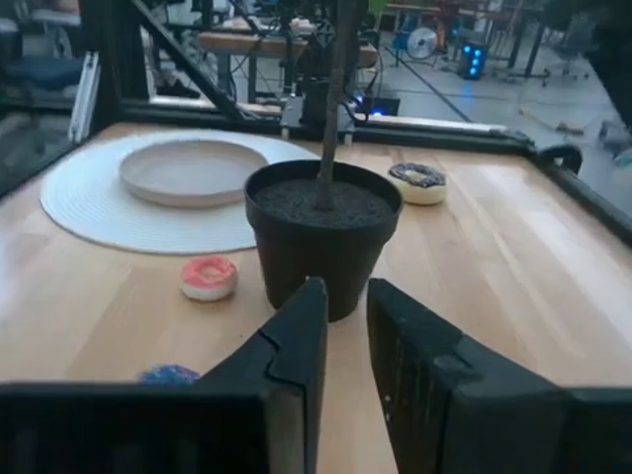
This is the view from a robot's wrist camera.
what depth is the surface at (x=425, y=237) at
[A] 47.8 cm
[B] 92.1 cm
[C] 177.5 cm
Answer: A
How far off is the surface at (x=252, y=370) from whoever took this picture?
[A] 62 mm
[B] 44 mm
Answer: A
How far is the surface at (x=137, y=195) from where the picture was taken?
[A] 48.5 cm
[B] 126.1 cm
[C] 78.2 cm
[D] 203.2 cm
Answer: A
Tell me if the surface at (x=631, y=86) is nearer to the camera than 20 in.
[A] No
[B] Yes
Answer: B
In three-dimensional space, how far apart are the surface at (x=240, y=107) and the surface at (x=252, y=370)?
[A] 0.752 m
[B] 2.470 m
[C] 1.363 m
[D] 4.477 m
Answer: A
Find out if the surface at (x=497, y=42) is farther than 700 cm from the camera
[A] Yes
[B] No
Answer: B
